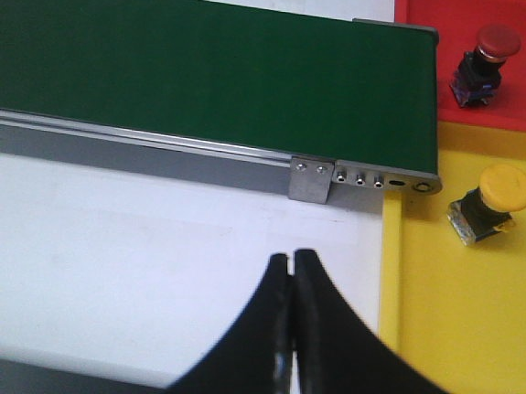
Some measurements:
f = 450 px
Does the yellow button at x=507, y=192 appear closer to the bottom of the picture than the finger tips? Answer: No
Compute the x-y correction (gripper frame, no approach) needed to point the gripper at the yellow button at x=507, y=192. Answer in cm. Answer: Right by 15.1 centimeters / down by 6.2 centimeters
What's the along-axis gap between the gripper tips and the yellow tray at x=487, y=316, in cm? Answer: Around 19.0 centimeters
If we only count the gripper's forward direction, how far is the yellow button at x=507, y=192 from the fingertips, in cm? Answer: Around 20.1 centimeters
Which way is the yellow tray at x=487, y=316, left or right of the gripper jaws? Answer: Right
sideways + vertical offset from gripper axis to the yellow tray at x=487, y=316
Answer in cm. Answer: Right by 14.8 centimeters / down by 16.3 centimeters
